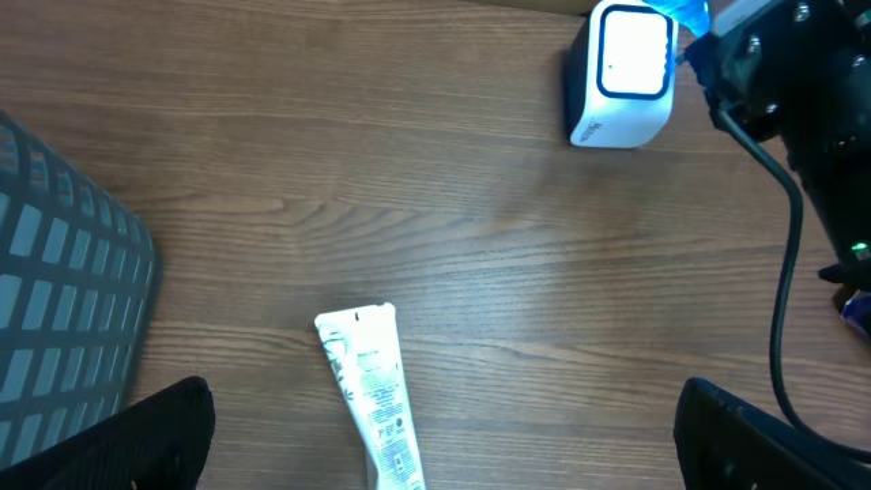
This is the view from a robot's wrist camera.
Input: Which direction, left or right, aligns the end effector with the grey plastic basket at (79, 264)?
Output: left
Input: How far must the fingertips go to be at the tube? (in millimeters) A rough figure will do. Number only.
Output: 300
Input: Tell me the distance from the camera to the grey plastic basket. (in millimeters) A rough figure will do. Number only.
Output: 267
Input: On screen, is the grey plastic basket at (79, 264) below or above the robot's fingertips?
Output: above
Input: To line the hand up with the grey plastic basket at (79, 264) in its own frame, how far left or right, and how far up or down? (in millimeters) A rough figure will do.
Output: 219 left, 55 down
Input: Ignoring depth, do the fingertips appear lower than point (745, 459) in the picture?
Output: no
